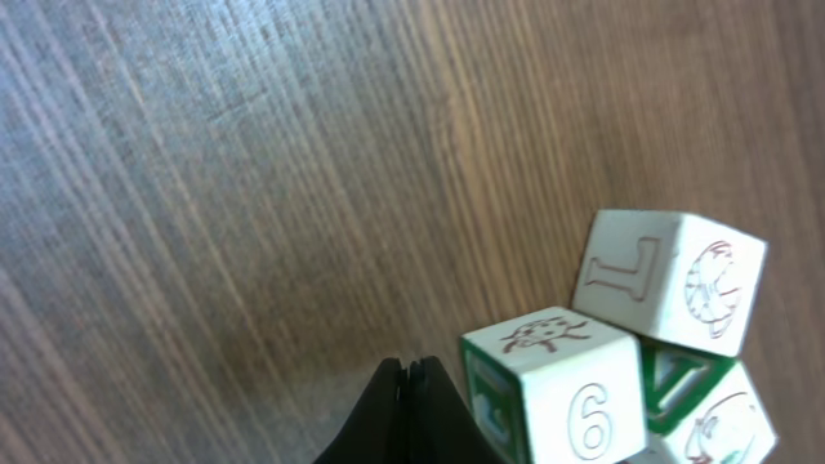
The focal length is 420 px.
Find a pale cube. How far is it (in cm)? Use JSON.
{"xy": [551, 361], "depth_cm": 8.7}
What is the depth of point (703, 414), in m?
0.101
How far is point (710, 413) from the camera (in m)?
0.101
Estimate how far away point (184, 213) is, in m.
0.088
